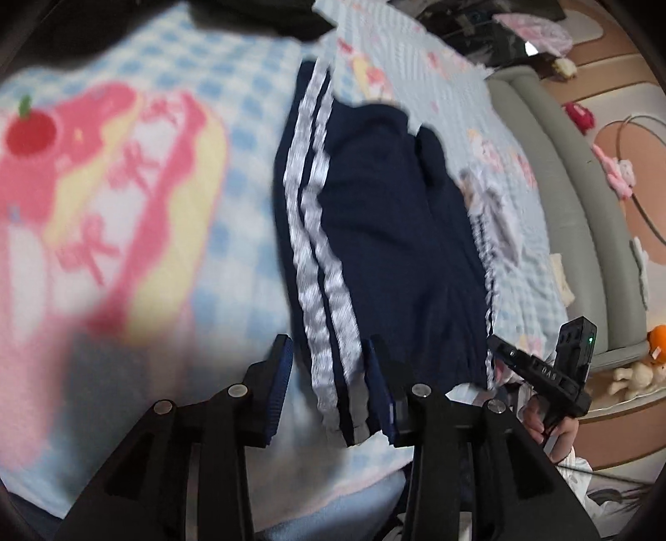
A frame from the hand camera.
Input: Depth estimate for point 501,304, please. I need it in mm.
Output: approximately 331 millimeters
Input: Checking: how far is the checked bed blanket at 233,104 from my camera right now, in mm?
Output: approximately 116 millimeters
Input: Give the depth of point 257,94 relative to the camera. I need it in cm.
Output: approximately 12.9 centimeters
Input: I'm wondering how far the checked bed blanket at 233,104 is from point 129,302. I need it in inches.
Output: approximately 4.7 inches
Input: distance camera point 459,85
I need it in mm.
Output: approximately 610 millimeters
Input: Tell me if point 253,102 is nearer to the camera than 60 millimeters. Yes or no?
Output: no
